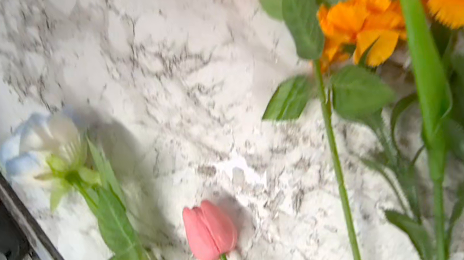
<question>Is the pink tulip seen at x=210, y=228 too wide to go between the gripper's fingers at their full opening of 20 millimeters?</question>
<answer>yes</answer>
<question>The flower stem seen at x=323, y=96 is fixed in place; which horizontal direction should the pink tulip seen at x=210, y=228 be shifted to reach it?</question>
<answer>right</answer>
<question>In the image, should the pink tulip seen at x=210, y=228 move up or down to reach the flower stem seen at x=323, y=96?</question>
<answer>up</answer>
